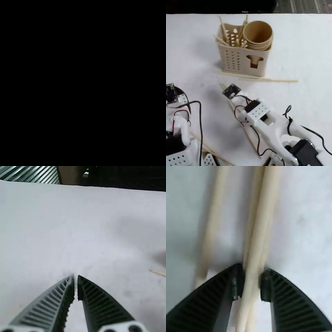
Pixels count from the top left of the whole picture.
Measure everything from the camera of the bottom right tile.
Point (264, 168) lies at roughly 0.114 m from the camera.
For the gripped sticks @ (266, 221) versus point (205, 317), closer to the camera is point (205, 317).
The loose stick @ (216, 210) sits 0.132 m from the camera.
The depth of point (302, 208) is 0.127 m.
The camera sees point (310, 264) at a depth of 0.143 m.
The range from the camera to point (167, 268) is 0.155 m.
